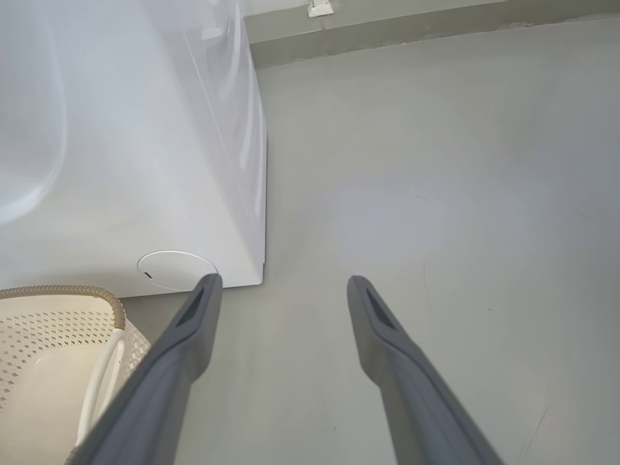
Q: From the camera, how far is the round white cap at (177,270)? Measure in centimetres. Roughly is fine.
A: 43 centimetres
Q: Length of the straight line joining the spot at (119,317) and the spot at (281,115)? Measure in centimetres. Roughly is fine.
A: 59 centimetres
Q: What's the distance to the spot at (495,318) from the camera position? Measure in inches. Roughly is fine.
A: 17 inches
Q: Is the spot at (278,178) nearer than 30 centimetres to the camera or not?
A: no
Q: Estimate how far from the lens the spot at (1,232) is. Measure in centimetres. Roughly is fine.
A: 32 centimetres
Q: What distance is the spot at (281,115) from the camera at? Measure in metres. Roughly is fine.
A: 0.75 metres
